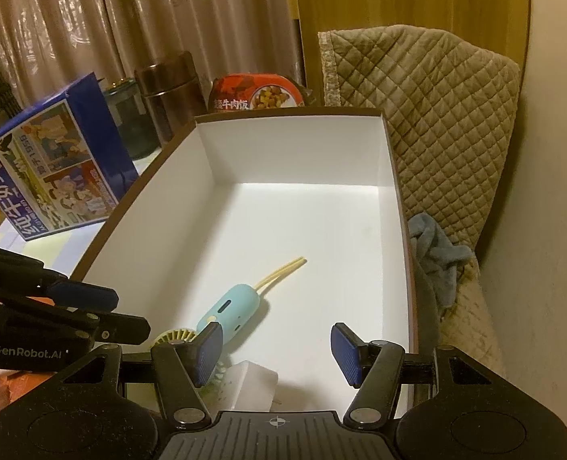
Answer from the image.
> camera to the spot at [289, 23] longer than camera to the blue printed carton located at [52, 172]?
A: Yes B: No
A: Yes
> camera to the spot at [382, 298] longer than camera to the blue cloth located at [435, 252]?
A: No B: Yes
A: No
> camera to the spot at [395, 247] longer than camera to the quilted cushion located at [431, 111]?
A: Yes B: No
B: No
> camera to the spot at [234, 206] longer than camera to the spot at [493, 358]?
A: No B: Yes
A: No
> depth of the spot at [351, 281]
A: 159 mm B: 564 mm C: 1061 mm D: 300 mm
D: 300 mm
> Is the separation between the spot at [274, 298] and the camera under 200 mm?
A: No B: Yes
A: No
> Tell me how far it is between the spot at [395, 247] and the spot at [289, 23].
A: 4039 mm B: 1272 mm C: 2267 mm D: 7198 mm
B: 1272 mm
